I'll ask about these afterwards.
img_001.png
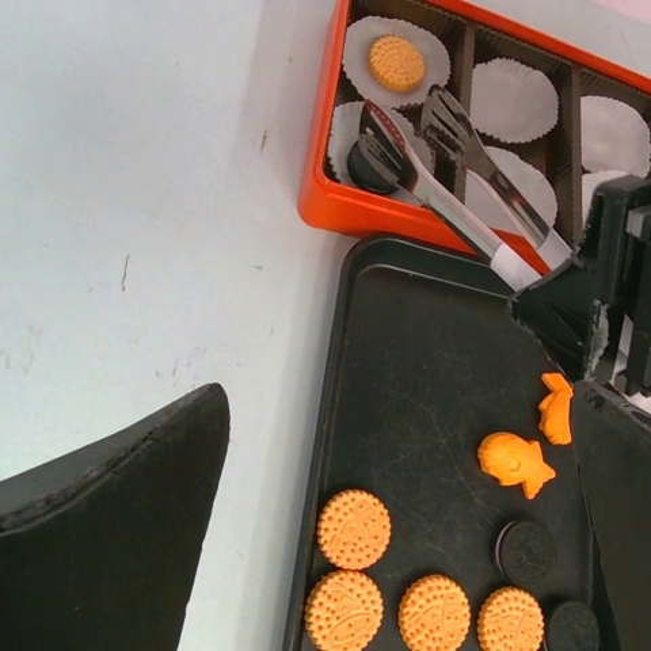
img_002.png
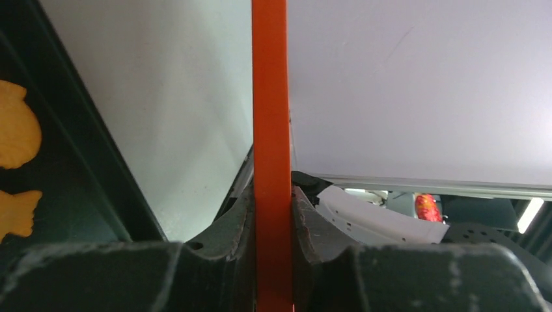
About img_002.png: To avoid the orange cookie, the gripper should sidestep right.
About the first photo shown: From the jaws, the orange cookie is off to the right as seen in the photo.
